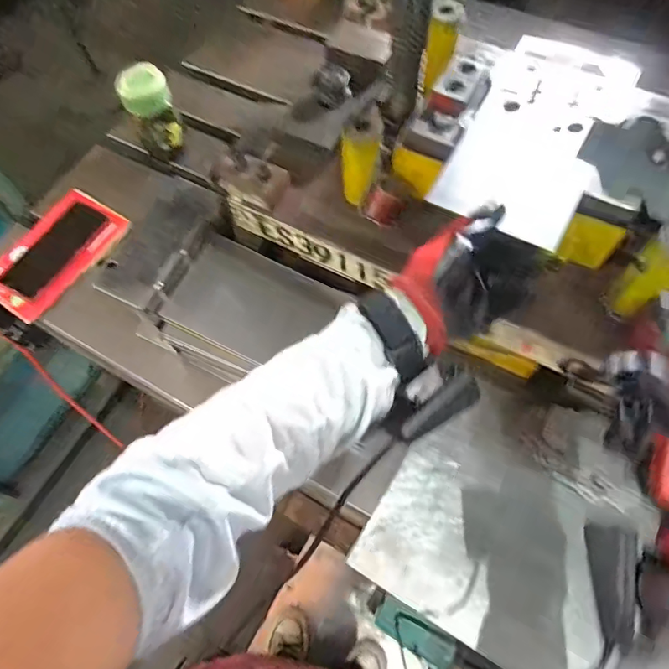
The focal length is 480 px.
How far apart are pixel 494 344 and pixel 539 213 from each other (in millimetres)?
138

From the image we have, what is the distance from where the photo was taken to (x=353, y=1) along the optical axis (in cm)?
67.5

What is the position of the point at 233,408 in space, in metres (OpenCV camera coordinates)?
(-0.062, 0.045, 0.296)

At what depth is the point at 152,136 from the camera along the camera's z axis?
730 millimetres

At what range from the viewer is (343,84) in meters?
0.587

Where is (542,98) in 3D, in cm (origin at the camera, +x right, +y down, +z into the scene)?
(21.2, -24.0, 49.2)

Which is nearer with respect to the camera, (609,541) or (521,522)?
(609,541)

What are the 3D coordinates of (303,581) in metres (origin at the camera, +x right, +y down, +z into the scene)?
(-0.080, 0.646, 1.266)

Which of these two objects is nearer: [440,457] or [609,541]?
[609,541]

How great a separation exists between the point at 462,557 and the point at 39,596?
16.62 inches

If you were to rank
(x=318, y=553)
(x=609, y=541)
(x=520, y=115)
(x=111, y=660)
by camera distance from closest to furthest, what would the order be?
(x=111, y=660)
(x=609, y=541)
(x=520, y=115)
(x=318, y=553)

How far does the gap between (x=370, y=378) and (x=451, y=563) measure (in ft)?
0.965

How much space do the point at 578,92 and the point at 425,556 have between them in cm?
50.4

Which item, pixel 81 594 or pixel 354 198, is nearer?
pixel 81 594

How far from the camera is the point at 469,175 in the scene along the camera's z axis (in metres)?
0.461

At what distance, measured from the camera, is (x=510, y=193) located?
452 millimetres

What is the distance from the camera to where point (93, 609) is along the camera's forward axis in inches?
8.05

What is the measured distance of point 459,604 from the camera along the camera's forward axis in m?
0.490

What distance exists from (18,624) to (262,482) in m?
0.127

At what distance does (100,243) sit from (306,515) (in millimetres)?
856

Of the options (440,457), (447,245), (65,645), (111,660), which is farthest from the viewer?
(440,457)

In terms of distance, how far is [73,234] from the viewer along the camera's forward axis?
2.485 ft

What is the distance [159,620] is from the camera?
243 millimetres
